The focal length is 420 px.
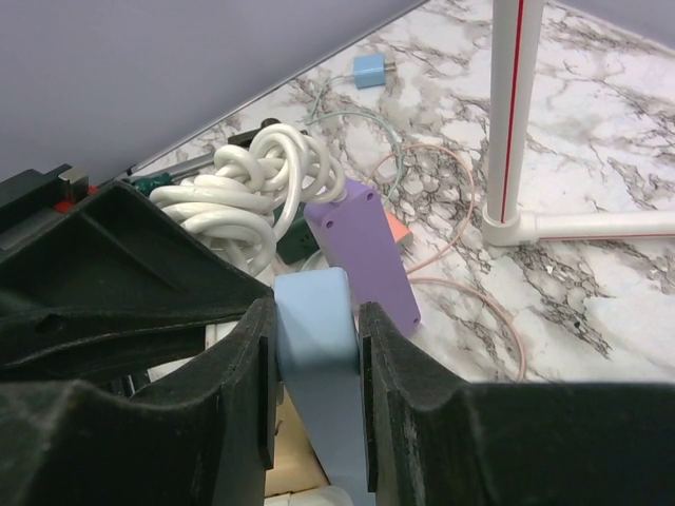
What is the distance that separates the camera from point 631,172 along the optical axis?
426mm

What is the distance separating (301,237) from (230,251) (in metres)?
0.243

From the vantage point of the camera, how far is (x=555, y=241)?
40.8cm

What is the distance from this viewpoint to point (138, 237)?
0.169 metres

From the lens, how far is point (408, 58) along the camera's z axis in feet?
1.968

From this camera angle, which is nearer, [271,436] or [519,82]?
[271,436]

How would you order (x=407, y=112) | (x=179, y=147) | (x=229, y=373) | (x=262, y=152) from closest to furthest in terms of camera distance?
(x=229, y=373), (x=262, y=152), (x=407, y=112), (x=179, y=147)

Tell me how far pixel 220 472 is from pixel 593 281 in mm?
397

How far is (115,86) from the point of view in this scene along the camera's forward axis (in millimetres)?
581

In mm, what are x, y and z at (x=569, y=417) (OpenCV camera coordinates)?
(18, 13, 32)

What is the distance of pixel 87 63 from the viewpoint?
54.6cm

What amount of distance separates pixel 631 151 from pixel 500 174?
0.752ft

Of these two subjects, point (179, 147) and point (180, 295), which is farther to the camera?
point (179, 147)

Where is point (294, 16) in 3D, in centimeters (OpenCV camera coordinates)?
(-7.1, -37.0, 63.6)

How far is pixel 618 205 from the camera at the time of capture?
411 mm

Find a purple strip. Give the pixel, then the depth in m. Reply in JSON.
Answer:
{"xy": [364, 248], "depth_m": 0.292}

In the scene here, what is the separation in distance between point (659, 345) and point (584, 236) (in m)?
0.109

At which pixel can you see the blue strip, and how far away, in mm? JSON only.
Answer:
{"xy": [316, 316], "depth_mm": 140}

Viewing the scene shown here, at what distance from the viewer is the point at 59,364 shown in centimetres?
15.1
